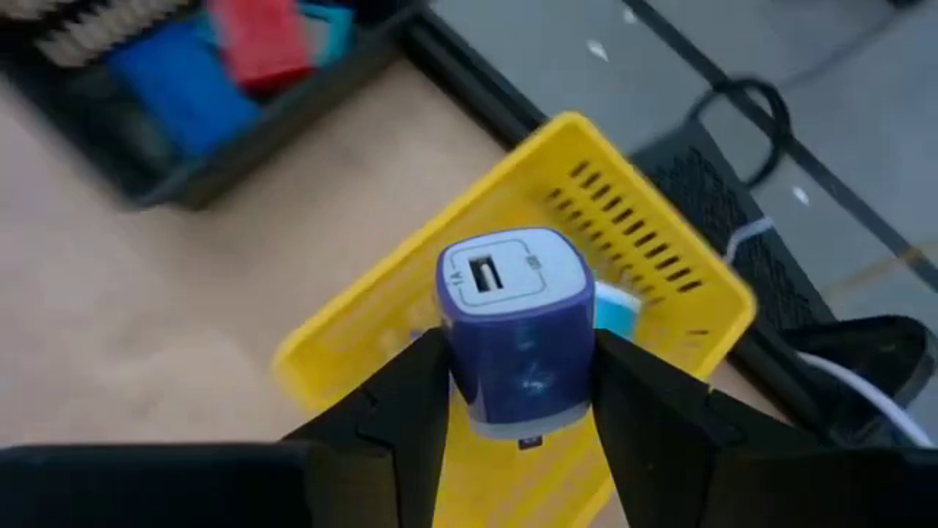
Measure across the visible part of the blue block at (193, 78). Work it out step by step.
True span ≈ 3.7 cm
Opposite edges: (153, 113), (217, 59)
Span in pixels = √((217 - 153)² + (113 - 59)²) = 84 px
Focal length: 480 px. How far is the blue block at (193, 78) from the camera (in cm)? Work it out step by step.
Depth = focal length · true span / span in pixels = 480 · 3.7 / 84 = 21.1 cm
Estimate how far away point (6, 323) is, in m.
0.192
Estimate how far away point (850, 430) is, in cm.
22.6
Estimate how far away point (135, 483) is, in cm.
3.6
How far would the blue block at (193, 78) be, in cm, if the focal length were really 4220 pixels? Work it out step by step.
Depth = focal length · true span / span in pixels = 4220 · 3.7 / 84 = 185.9 cm
